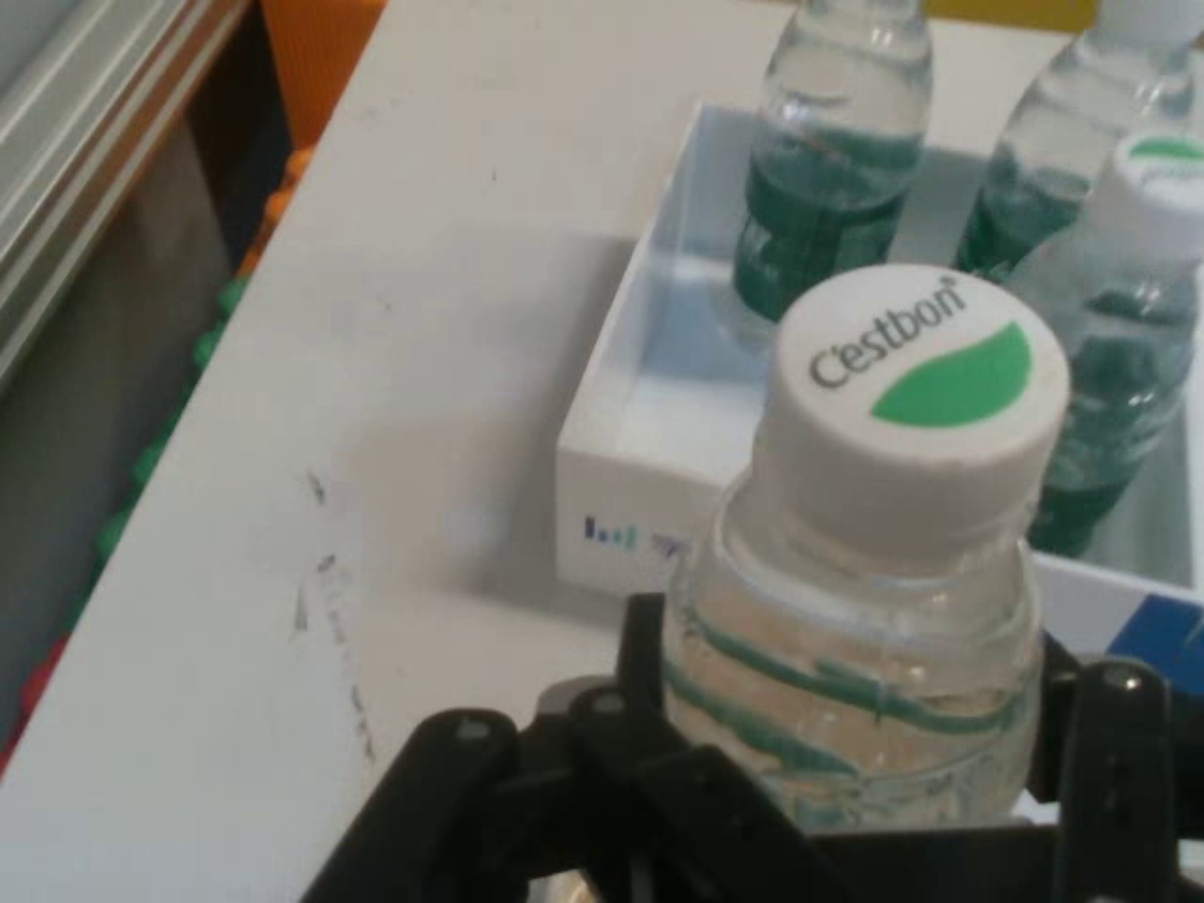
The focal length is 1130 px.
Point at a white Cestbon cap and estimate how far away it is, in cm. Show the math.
Pixel: (1142, 205)
Endpoints: (1142, 134), (1142, 256)
Size in pixels = 256 - 134 = 122 px
True size ≈ 3.1 cm
Distance from the camera = focal length · true size / size in pixels = 1130 · 3.1 / 122 = 28.7 cm
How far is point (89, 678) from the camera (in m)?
0.380
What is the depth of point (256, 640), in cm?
39.1
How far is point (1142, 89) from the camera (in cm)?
35.6
